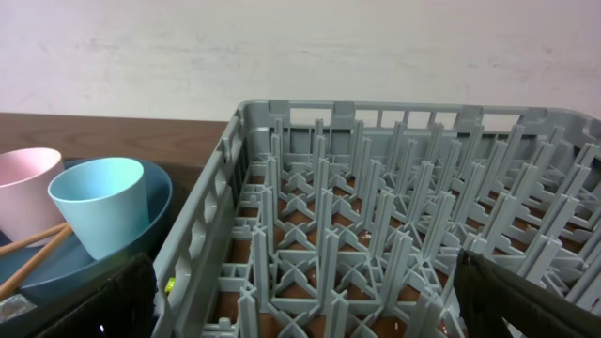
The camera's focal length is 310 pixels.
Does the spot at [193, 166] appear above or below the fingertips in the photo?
above

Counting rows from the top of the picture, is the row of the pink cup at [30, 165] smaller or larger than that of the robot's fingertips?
smaller

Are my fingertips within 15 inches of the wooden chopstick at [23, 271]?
yes

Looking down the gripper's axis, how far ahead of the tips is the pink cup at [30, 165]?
8.2 inches

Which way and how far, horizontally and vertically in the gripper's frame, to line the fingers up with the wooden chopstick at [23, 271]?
8.6 inches to the left / 4.1 inches down

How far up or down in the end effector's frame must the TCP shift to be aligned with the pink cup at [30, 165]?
2.2 inches down

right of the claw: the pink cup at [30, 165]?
no

